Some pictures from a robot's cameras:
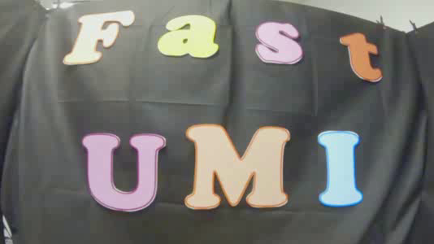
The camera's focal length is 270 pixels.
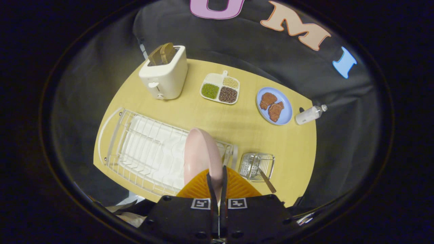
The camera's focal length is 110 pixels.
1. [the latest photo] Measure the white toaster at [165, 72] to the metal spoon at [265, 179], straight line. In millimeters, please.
444
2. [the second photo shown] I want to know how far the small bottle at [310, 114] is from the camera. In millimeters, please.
368
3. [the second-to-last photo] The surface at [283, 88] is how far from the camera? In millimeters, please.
976
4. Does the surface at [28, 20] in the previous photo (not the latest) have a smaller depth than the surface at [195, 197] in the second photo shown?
no
